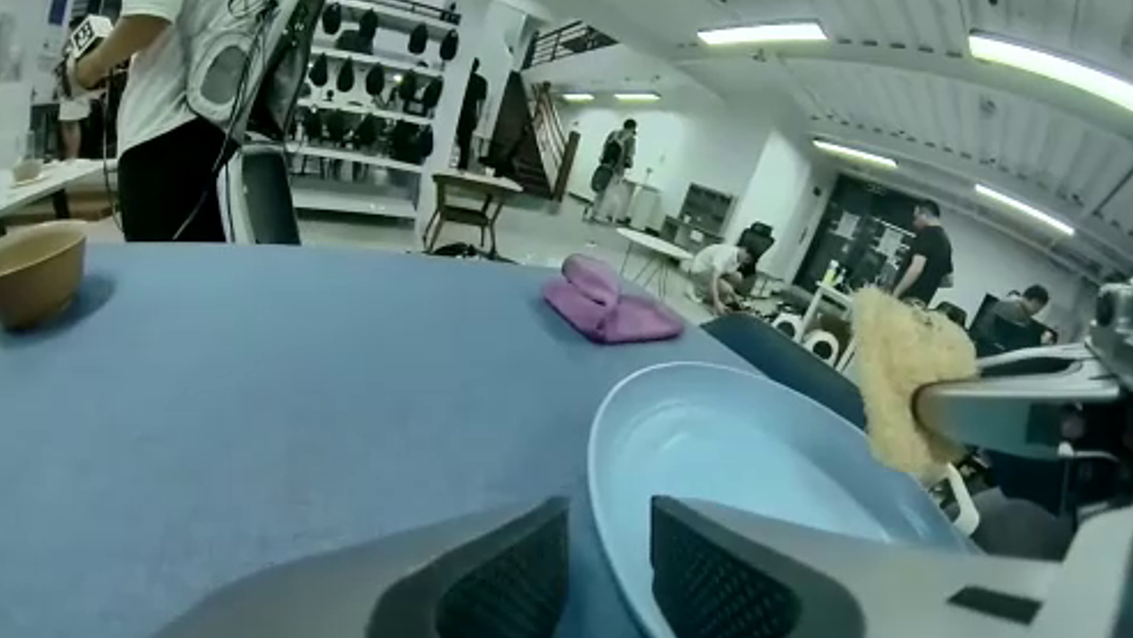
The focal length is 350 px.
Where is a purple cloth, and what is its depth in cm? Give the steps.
Location: (588, 298)
Opposite edges: (563, 279), (655, 340)
Span in pixels = sqrt((655 - 563)^2 + (340 - 279)^2) = 110 px
Real span: about 11.6 cm
Depth = focal length * real span / span in pixels = 350 * 11.6 / 110 = 36.9 cm
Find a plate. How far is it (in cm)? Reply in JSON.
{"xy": [685, 429], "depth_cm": 23.1}
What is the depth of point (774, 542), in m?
0.072
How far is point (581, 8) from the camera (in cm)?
276.7
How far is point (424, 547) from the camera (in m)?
0.070
